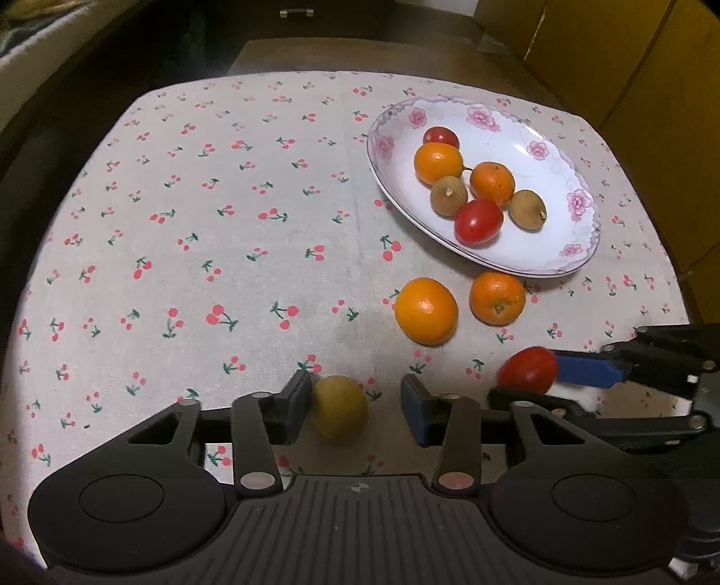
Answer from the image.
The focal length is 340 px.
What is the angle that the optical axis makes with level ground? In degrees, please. 62
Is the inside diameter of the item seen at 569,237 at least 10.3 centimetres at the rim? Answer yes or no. Yes
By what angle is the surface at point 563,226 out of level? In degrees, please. 35
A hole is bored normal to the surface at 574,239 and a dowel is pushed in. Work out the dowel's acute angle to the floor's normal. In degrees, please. 53
